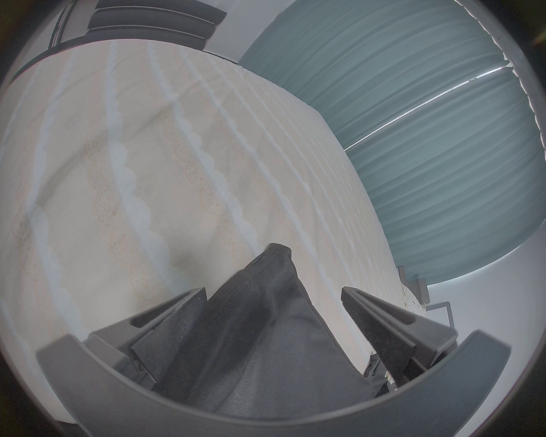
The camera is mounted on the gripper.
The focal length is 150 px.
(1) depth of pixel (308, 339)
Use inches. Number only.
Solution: 5.2
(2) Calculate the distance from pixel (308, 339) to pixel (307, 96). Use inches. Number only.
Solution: 64.1
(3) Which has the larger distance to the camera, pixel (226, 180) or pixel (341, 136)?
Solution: pixel (341, 136)
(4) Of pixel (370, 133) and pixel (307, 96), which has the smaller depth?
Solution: pixel (370, 133)
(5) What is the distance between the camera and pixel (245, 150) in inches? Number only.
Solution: 7.2
